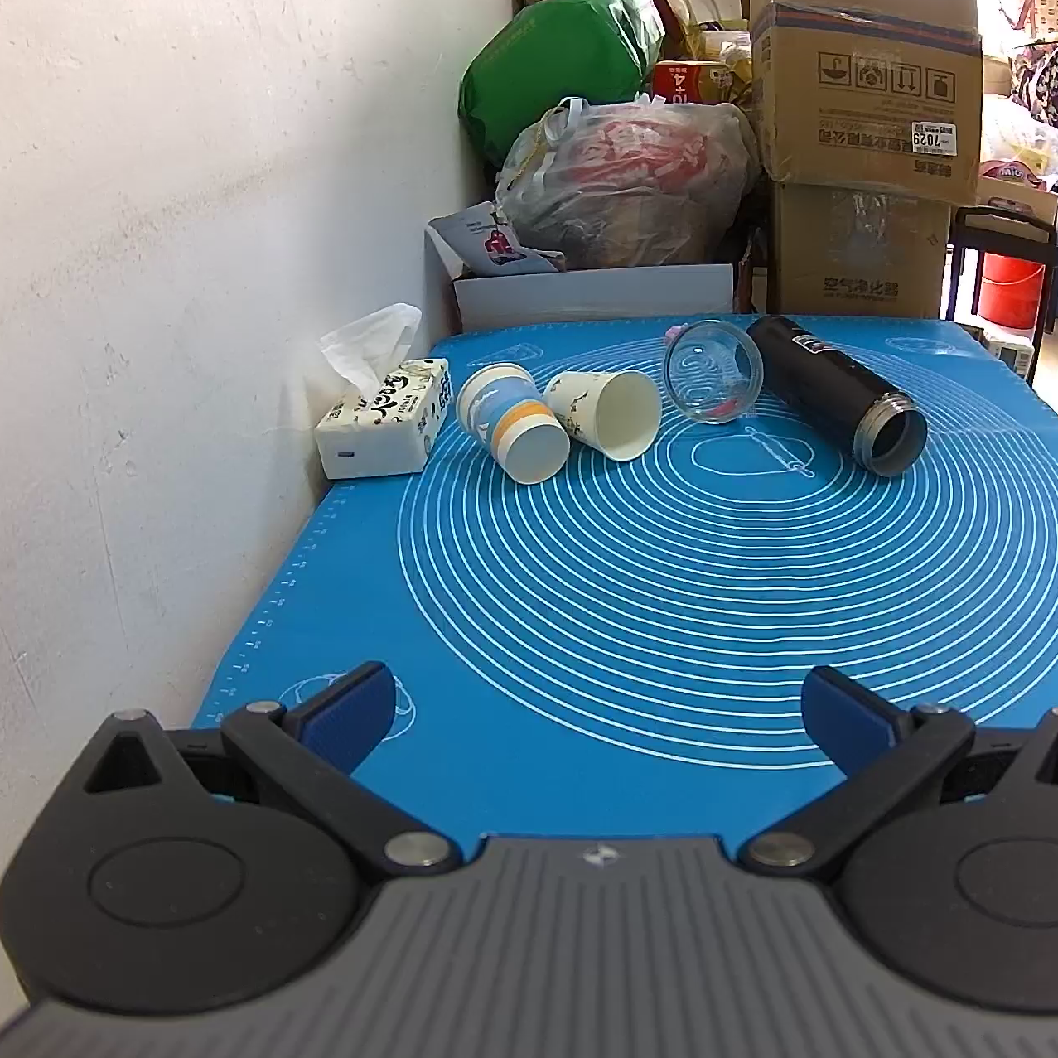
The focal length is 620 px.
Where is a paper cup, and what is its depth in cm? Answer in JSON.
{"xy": [500, 408], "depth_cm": 45.0}
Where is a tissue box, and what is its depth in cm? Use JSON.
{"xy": [385, 435], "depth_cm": 47.0}
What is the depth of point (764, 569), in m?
0.367
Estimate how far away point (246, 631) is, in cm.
35.6
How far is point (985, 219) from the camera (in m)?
0.694
